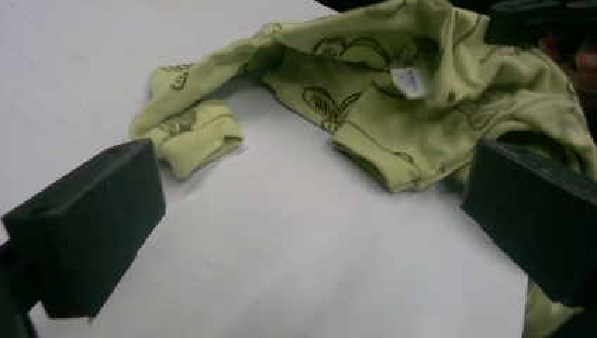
Operator: Give me the range from the camera to the spot at pixel 510,234. Tell me briefly.
Robot: Depth: 2.9 in.
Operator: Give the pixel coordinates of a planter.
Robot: I can't find the planter in this picture.
Operator: Where in the image can you see the white label?
Robot: 407,80
Operator: what is distance of the spot at pixel 68,142 to the camera
Answer in a sentence.
Robot: I'd say 7.0 in.
